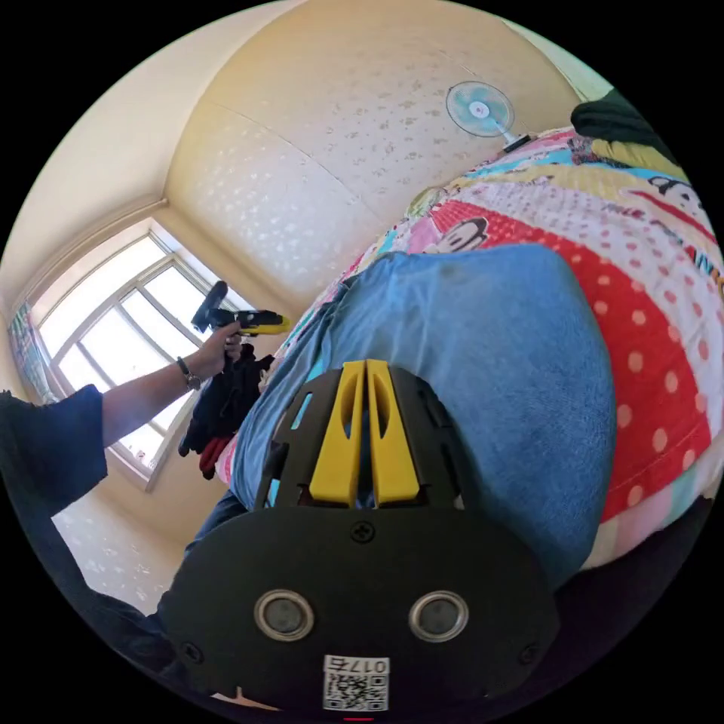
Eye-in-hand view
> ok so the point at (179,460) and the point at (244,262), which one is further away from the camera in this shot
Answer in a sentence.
The point at (244,262) is the farther one.
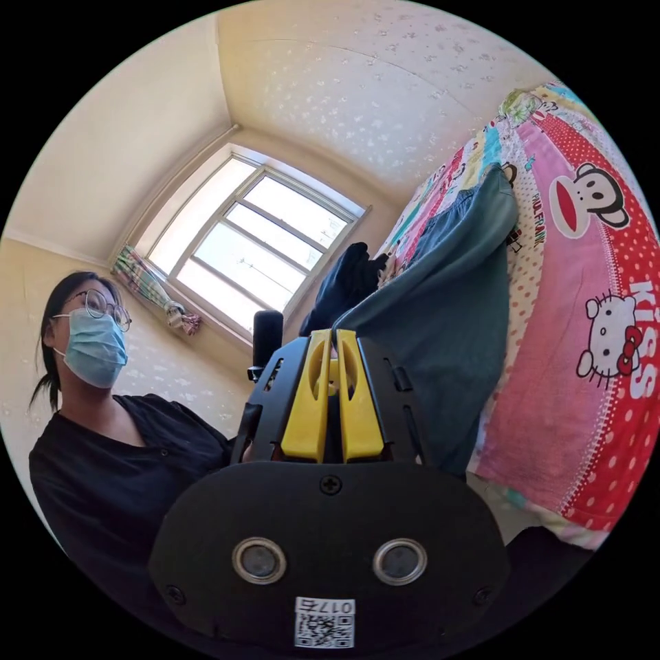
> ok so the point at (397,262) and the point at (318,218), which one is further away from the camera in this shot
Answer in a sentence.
The point at (318,218) is the farther one.
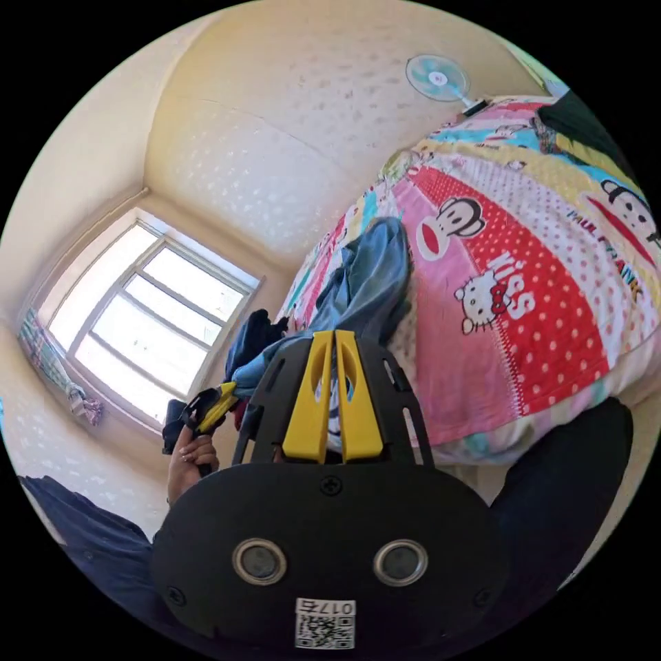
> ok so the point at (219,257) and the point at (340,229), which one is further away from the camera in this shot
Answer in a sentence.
The point at (219,257) is the farther one.
